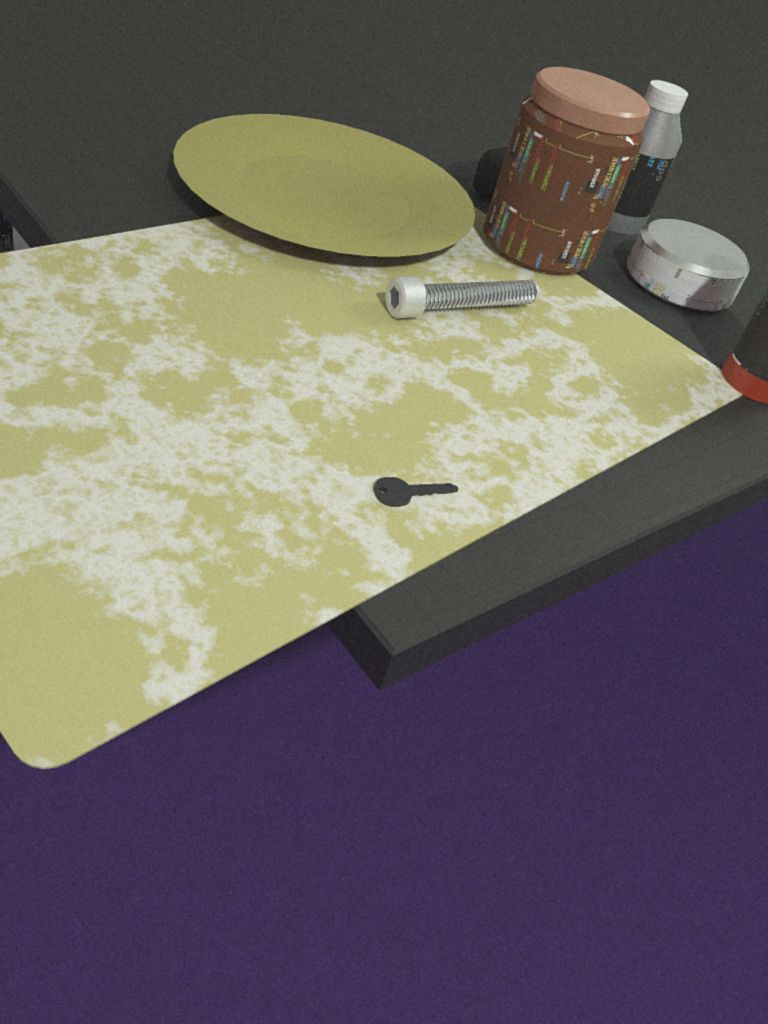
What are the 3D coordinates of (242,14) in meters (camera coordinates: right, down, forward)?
(-0.147, -0.519, 0.946)

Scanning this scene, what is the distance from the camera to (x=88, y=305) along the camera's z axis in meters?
0.503

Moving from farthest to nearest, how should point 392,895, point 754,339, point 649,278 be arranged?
point 392,895 → point 649,278 → point 754,339

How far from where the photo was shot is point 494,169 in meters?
0.717

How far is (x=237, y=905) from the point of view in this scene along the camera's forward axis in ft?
3.873

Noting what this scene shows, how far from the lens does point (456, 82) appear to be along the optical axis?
0.941 meters

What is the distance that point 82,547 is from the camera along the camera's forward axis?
376mm

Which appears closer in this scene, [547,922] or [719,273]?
[719,273]

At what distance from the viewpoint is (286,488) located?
1.411 feet

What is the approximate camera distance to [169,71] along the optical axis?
0.785 meters

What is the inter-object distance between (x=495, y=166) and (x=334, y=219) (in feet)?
0.526

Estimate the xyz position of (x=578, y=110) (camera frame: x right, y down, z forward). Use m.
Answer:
(0.125, -0.257, 0.582)

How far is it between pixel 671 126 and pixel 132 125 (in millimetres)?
412

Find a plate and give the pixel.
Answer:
[324,185]

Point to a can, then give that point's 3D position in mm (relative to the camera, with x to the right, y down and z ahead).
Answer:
[687,265], at (216, -176, 647)

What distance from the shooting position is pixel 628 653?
166.5 cm

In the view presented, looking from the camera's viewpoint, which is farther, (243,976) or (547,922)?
(547,922)

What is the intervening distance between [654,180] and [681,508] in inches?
13.85

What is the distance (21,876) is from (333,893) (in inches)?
15.77
